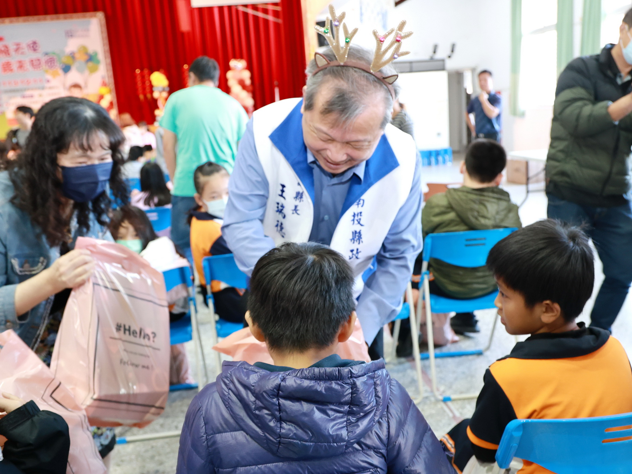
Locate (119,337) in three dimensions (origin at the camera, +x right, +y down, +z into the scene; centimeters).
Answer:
(-55, 28, 147)

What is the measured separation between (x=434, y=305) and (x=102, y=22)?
1003cm

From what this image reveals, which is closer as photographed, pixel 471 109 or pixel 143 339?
pixel 143 339

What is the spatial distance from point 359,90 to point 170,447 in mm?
1650

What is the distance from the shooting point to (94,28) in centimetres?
1015

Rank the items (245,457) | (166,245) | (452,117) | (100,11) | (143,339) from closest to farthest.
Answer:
(245,457)
(143,339)
(166,245)
(100,11)
(452,117)

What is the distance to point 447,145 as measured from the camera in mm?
10652

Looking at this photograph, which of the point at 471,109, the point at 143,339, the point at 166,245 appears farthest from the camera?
the point at 471,109

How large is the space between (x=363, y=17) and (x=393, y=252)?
540cm

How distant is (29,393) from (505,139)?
10924 millimetres

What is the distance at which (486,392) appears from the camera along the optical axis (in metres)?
1.11

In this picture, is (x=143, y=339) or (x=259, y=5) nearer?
(x=143, y=339)

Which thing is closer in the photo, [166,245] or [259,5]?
[166,245]

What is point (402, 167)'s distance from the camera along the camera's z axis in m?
1.43

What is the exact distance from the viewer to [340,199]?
147 centimetres

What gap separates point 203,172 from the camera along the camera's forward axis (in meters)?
2.81

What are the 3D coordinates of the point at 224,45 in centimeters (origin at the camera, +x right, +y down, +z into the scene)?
(-183, -384, 1055)

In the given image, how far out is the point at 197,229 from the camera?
8.55ft

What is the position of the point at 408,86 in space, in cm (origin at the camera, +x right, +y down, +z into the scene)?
(183, -296, 1043)

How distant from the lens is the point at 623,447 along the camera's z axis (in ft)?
3.26

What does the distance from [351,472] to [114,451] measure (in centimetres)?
157

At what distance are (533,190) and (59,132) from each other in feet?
23.4

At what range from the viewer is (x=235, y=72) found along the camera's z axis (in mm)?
10307
